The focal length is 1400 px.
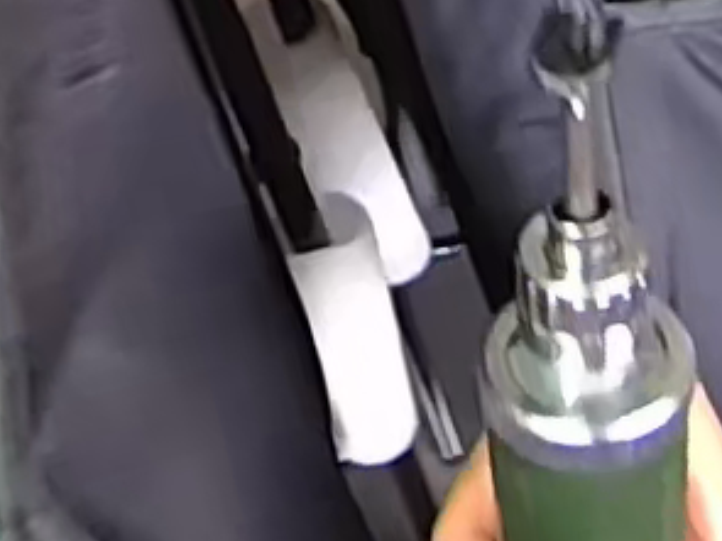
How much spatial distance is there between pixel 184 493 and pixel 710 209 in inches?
6.15

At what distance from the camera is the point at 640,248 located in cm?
36.7

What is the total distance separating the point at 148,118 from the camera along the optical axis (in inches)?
11.44

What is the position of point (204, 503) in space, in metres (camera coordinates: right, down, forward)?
(-0.034, 0.052, 0.330)

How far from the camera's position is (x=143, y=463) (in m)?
0.309

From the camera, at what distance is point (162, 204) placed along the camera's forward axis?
0.308 metres

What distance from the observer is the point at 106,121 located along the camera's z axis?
0.271 meters

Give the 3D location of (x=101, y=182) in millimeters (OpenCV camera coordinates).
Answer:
(-47, -17, 277)

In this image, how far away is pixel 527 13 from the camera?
341 mm

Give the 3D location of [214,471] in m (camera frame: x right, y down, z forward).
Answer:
(-0.032, 0.046, 0.336)

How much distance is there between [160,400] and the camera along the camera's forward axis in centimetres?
31.5

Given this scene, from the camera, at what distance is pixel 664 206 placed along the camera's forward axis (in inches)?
14.45

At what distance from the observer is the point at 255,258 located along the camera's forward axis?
35.8 cm
